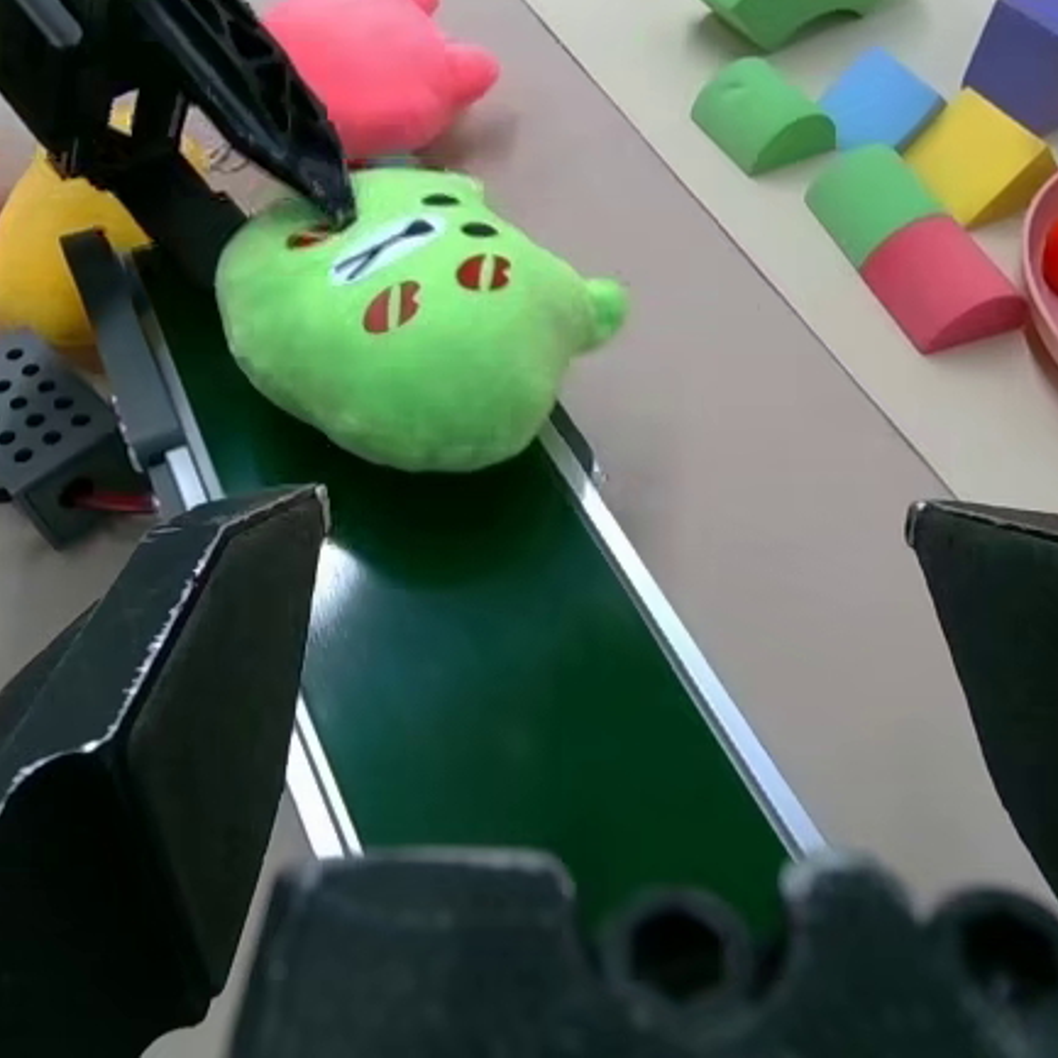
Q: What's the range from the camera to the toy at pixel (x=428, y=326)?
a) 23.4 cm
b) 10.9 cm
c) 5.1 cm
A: a
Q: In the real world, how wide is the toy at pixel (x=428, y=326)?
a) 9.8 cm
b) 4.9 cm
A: a
